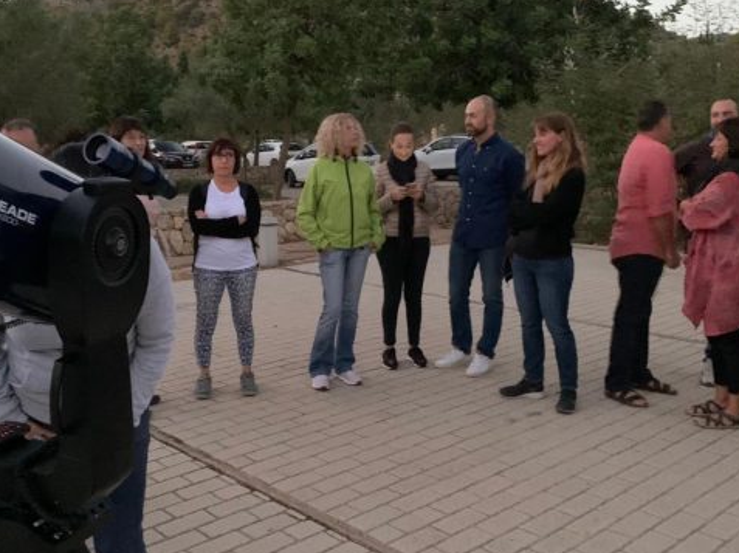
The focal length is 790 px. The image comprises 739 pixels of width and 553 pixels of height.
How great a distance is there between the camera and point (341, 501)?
3.69m

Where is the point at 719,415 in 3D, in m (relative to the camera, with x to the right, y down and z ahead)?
(1.97, 0.79, 4.67)

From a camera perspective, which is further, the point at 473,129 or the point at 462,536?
the point at 473,129

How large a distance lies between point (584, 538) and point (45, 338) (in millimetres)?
2401

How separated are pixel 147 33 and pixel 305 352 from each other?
40.8 m

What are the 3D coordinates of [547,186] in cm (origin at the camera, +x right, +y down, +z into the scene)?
(106, -54, 482)

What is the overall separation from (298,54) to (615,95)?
6005 millimetres

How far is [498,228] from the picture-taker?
214 inches

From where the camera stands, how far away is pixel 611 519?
11.7 ft

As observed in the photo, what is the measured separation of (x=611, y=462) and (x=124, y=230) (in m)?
3.37

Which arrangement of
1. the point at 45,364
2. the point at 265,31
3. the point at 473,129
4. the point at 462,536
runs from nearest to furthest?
the point at 45,364 → the point at 462,536 → the point at 473,129 → the point at 265,31

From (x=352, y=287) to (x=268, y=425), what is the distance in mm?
1189

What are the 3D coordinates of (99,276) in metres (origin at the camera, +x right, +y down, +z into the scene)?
(-0.49, 0.00, 1.39)

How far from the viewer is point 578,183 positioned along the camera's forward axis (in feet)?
15.8

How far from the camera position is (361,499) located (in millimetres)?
3702

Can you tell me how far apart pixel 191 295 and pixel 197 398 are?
374cm

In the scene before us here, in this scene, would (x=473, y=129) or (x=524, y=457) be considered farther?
(x=473, y=129)

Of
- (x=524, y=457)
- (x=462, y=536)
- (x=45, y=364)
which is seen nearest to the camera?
(x=45, y=364)

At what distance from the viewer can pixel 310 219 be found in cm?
527

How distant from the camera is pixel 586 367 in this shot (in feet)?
19.4

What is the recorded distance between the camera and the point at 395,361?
582 centimetres

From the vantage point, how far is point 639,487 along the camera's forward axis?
12.8 ft

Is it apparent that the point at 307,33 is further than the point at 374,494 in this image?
Yes
